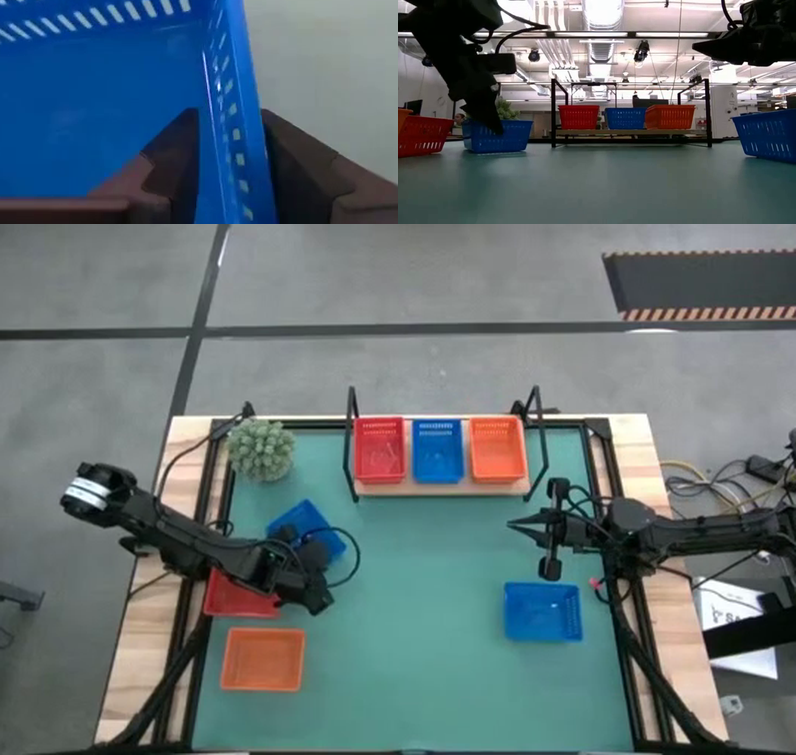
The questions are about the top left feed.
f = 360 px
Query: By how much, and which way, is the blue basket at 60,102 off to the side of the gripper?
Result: 7.0 cm to the left
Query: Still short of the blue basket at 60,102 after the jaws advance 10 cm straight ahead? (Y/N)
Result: N
